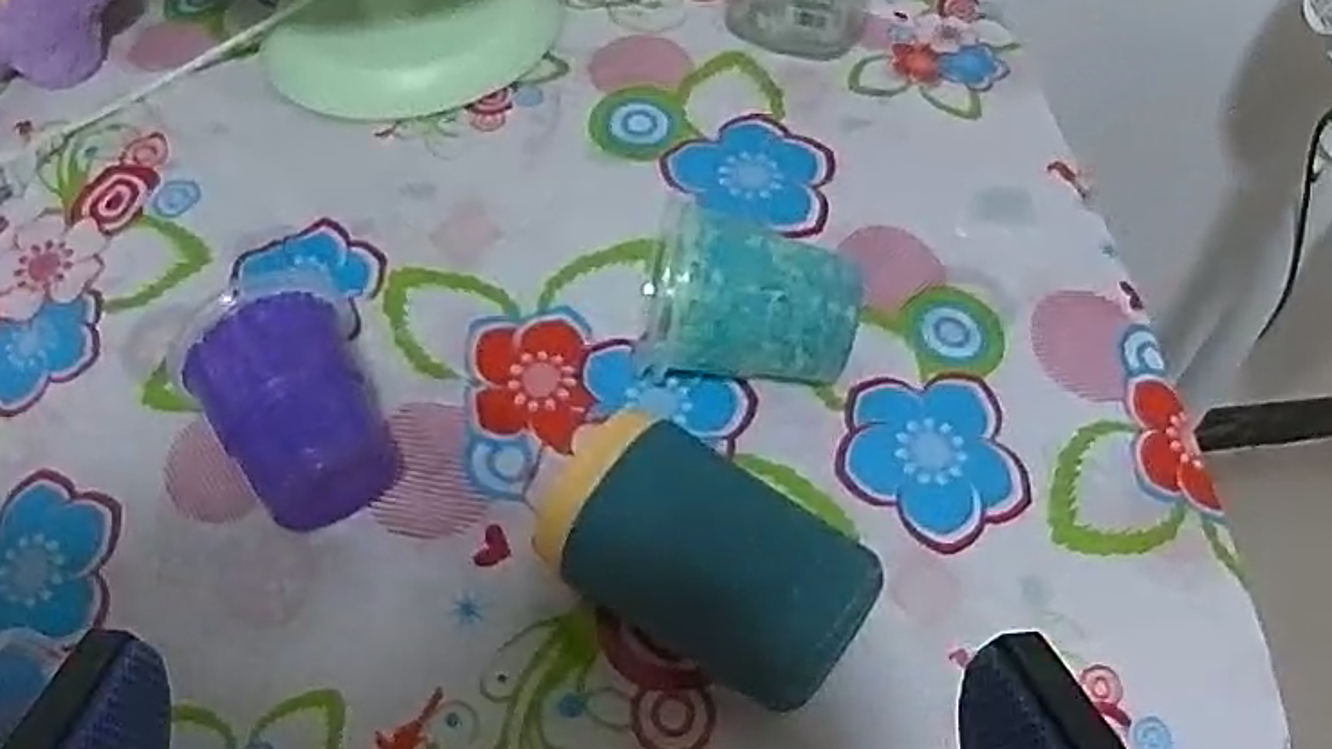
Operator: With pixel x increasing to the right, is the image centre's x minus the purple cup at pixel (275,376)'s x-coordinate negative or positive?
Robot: Positive
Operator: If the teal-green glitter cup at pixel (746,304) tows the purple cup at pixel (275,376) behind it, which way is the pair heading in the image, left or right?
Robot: Right
